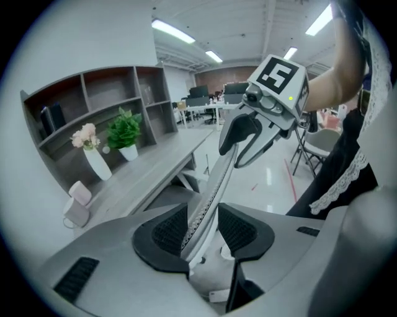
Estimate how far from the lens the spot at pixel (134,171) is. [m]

0.406

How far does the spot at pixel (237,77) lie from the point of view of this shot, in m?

3.519

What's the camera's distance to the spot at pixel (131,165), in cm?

45.9

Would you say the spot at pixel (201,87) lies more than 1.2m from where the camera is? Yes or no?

yes

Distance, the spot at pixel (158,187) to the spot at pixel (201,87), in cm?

286.6

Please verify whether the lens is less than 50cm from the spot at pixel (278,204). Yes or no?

no

